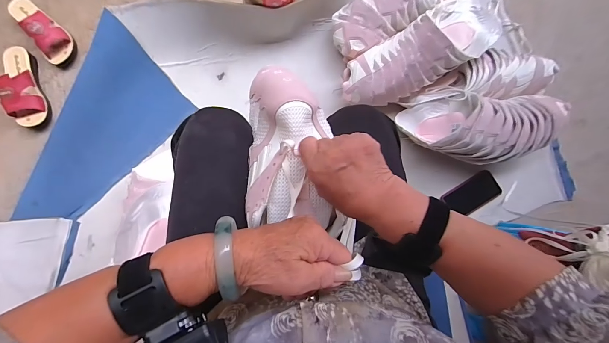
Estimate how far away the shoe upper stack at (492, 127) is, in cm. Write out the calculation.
Edges: (395, 116), (565, 124)
Physical span across the view ≈ 43.6 cm
Span in the image = √((565 - 395)² + (124 - 116)²) = 170 px
Focal length ≈ 290 px
Distance from the camera = focal length × physical span / span in the image = 290 × 43.6 / 170 = 74.4 cm
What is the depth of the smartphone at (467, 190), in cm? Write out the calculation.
Edges: (450, 208), (495, 179)
Physical span across the view ≈ 15.7 cm
Span in the image = √((495 - 450)² + (208 - 179)²) = 54 px
Distance from the camera = focal length × physical span / span in the image = 290 × 15.7 / 54 = 84.3 cm
